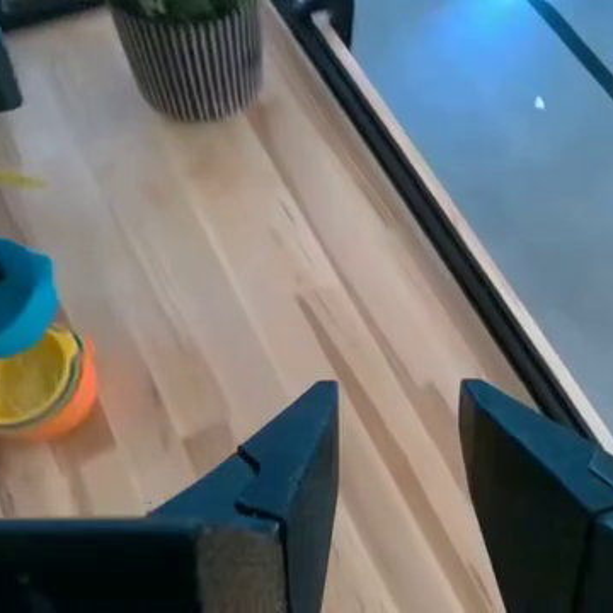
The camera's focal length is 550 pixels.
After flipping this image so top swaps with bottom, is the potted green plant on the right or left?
Left.
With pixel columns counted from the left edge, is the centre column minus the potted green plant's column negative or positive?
Positive.
